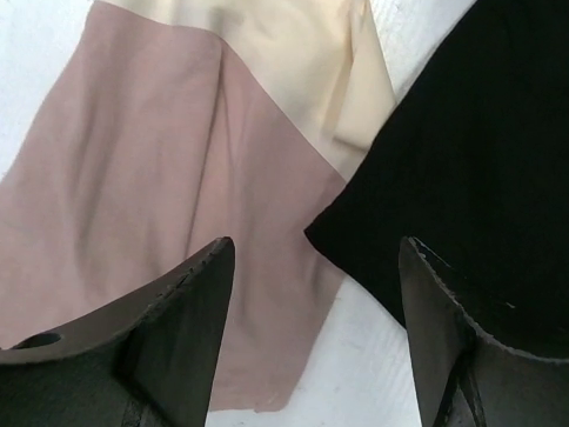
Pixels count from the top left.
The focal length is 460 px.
Can you tell how far the black cloth near column 543, row 154 is from the camera? (Unit: inches) Just the number.
8.4
Give the horizontal offset in the image from the fingertips to the black cloth near column 543, row 154. (Unit: inches)
right by 4.0
